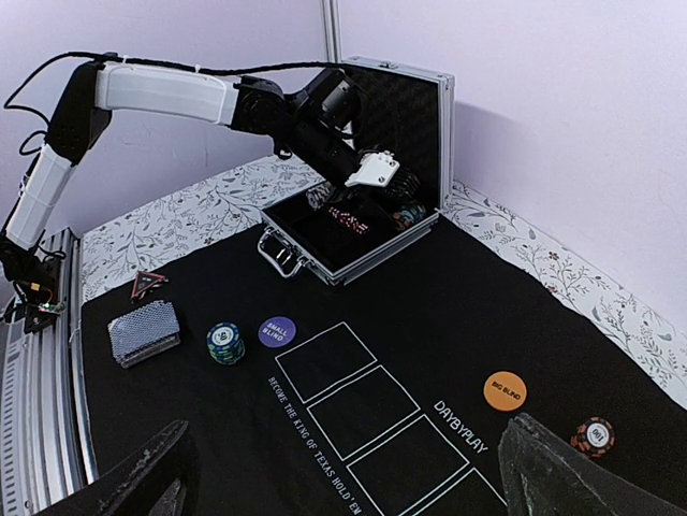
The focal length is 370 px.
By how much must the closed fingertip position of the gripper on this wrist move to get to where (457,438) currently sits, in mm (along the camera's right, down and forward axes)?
(109, 127, 225)

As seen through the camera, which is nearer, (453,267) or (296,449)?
(296,449)

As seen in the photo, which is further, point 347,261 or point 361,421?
point 347,261

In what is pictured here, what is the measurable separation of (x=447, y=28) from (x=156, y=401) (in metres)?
0.700

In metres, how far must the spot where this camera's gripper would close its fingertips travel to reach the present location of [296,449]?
0.272

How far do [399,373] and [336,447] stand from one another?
107 millimetres

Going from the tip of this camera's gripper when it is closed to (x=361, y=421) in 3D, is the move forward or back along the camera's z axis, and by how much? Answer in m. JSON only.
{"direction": "forward", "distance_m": 0.249}

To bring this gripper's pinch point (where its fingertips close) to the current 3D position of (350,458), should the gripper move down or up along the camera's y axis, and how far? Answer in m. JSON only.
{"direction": "down", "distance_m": 0.141}

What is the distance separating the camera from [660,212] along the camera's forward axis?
1.144 ft

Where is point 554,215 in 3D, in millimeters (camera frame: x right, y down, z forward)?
(331, -64, 513)

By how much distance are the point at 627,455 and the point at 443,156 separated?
0.439 m

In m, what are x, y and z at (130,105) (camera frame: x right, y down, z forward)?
(-0.253, -0.176, 0.355)

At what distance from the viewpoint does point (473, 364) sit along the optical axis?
0.380 m

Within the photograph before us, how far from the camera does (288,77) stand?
2.646 feet

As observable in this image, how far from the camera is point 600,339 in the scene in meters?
0.377

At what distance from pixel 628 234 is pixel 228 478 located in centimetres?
57.7

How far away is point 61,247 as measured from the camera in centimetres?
62.1

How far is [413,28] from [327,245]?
1.437 feet

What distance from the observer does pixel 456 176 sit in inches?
26.57

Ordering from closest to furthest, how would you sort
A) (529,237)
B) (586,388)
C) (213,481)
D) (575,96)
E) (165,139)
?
1. (213,481)
2. (586,388)
3. (575,96)
4. (529,237)
5. (165,139)

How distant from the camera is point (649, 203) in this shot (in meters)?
0.359

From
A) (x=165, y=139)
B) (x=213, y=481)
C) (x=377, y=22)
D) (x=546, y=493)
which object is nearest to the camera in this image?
(x=546, y=493)

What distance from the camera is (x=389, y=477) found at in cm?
29.6

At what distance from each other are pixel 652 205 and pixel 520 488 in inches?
18.37

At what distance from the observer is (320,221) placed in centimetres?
58.7

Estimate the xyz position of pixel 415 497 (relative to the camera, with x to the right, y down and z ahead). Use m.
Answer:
(0.064, 0.219, 0.278)
